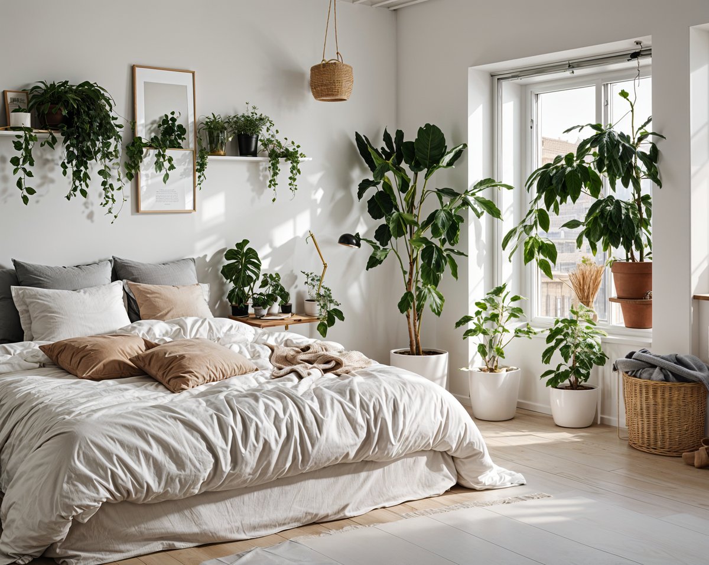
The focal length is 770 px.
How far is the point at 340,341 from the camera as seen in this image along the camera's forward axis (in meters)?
5.43

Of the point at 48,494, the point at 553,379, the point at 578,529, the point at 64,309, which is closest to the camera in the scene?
the point at 48,494

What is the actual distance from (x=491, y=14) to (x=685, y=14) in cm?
130

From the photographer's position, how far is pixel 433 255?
4941mm

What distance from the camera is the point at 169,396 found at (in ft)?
10.4

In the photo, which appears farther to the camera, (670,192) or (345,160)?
(345,160)

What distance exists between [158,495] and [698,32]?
11.7 ft

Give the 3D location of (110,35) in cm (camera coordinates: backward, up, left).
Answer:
(-437, 141, 139)

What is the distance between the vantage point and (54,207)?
4.25m

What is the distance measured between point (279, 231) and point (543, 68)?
80.3 inches

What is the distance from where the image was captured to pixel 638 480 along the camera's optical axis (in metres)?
3.70

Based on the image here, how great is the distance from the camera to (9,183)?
161 inches

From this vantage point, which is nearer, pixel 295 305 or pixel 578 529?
pixel 578 529

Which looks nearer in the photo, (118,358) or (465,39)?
(118,358)

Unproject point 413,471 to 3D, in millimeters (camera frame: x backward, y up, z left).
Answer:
(-3412, -840, -264)

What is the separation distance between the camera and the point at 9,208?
4109 mm

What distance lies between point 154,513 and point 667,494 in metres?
2.27

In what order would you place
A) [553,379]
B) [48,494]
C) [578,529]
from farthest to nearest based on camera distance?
[553,379]
[578,529]
[48,494]

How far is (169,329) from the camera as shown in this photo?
13.1ft

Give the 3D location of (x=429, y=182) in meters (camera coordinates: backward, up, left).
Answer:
(-5.46, 0.71, -0.54)

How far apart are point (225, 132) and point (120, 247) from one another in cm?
96

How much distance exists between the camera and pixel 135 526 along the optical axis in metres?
2.76

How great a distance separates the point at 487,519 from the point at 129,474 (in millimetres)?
1452
